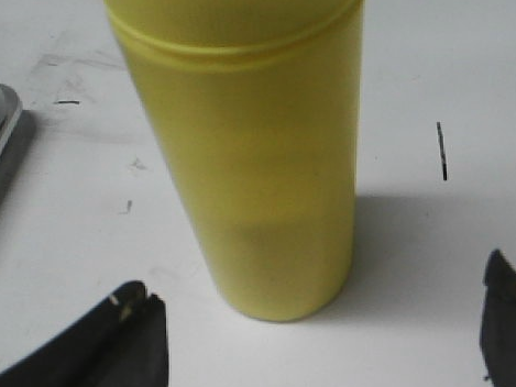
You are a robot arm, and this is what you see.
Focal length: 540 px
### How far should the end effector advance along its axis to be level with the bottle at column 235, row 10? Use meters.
0.015 m

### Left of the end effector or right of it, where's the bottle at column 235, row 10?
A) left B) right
A

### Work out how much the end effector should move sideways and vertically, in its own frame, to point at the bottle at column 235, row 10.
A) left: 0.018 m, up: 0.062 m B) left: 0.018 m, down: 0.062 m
A

